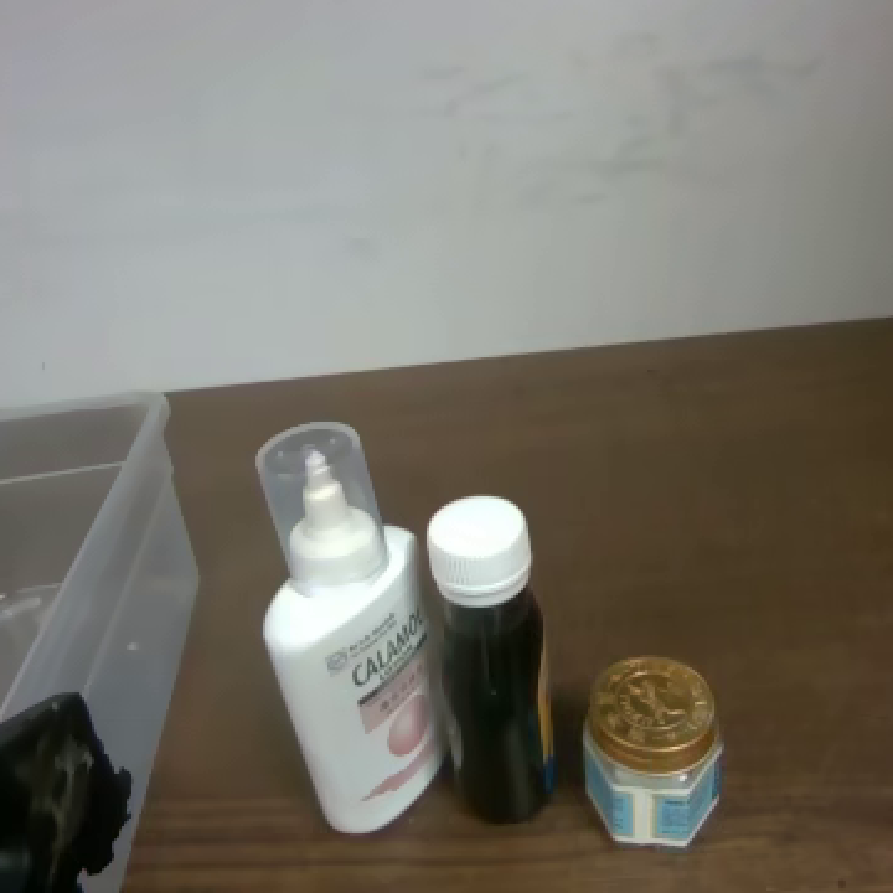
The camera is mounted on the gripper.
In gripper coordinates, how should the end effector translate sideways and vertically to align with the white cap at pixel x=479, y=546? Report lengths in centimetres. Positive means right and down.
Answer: -0.1, 5.0
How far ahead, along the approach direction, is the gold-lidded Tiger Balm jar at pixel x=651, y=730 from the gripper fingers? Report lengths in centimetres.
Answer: 11.1
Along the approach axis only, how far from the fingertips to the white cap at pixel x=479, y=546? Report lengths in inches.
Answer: 4.9
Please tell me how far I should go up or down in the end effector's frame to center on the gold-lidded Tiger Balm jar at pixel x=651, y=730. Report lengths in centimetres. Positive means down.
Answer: 10.6
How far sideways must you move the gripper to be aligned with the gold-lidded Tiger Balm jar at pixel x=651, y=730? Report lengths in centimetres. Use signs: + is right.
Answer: 5.0
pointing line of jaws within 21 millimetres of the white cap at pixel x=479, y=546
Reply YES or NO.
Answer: NO
